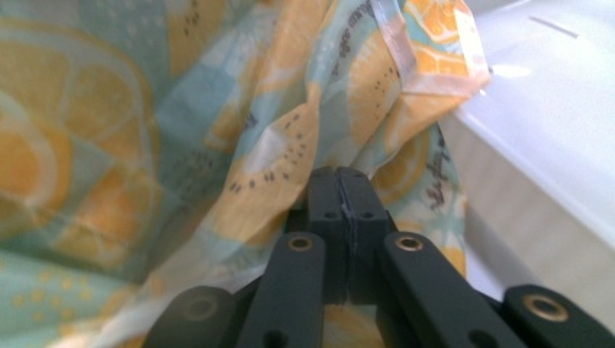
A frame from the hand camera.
closer one? the surface at (560, 147) / the surface at (537, 210)

the surface at (537, 210)

Which would the camera see as farther away: the surface at (537, 137) or the surface at (299, 238)?

the surface at (537, 137)

Which would the camera see as farther away: the surface at (518, 221) or the surface at (306, 268)?

the surface at (518, 221)

Determine the distance from the surface at (299, 238) to the surface at (560, 147). In centimetres, please.

13.6 centimeters

Estimate the true distance between the surface at (537, 137) and the surface at (578, 286). In centimetres, please.

7.8 centimeters

